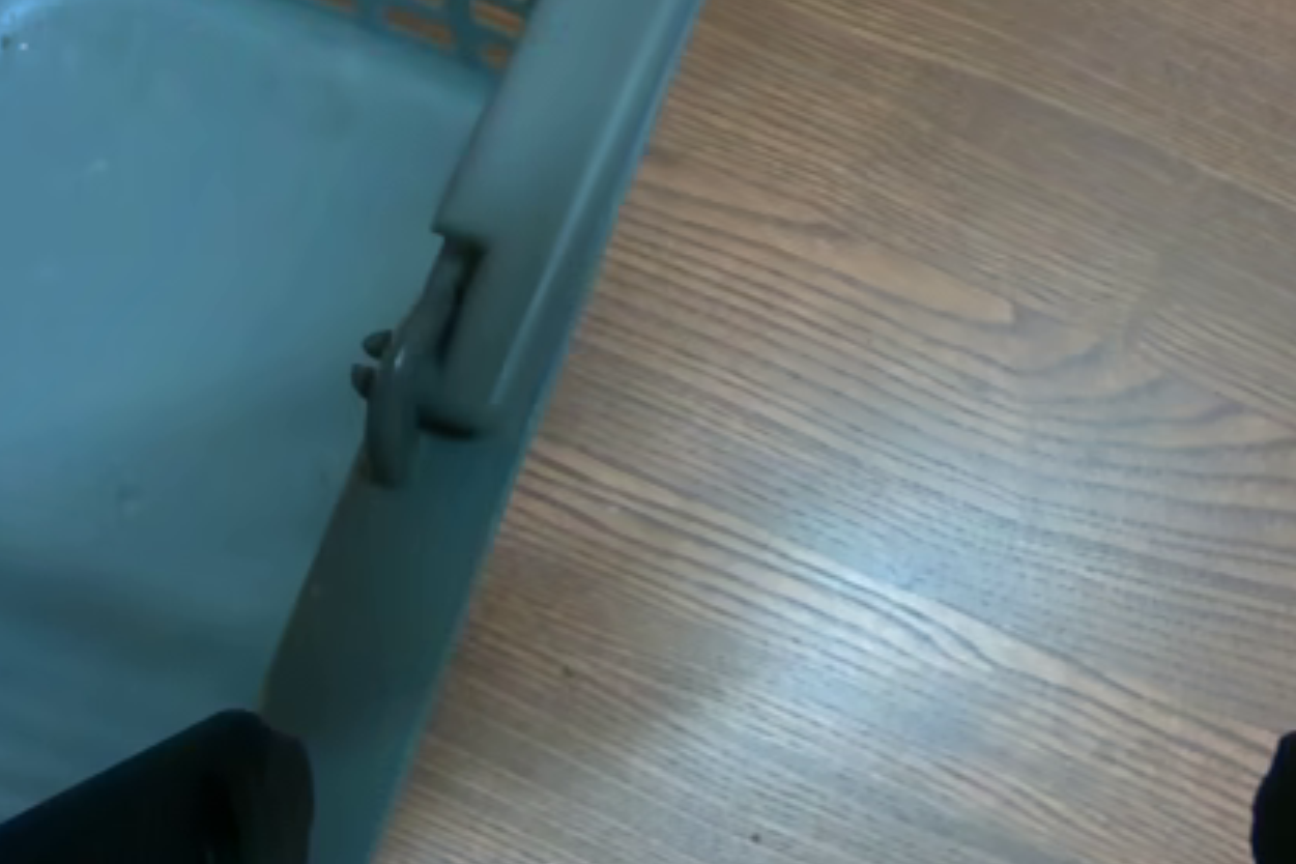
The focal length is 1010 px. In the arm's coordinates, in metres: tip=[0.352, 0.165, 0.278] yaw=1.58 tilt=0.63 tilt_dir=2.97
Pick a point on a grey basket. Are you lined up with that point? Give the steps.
Grey basket: pixel (163, 73)
Going straight down, the gripper lands at: (670, 632)
Gap right in the picture ≈ -0.196 m
Gap up in the picture ≈ 0.207 m
Picture right, in the arm's axes = (cos(yaw), sin(yaw)) = (cos(1.58), sin(1.58)) = (-0.009, 1.000)
Picture up, in the arm's axes = (-sin(yaw), cos(yaw)) = (-1.000, -0.009)
Move = gap right × picture right + gap up × picture up = -0.196 × (-0.009, 1.000) + 0.207 × (-1.000, -0.009) = (-0.205, -0.198) m
Goal = tip + move = (0.352, 0.165) + (-0.205, -0.198) = (0.147, -0.033) m
Length of the move = √((-0.205)² + (-0.198)²) = 0.285 m
Lined up (within 0.02 m)? 0.285 ≥ 0.02, so no
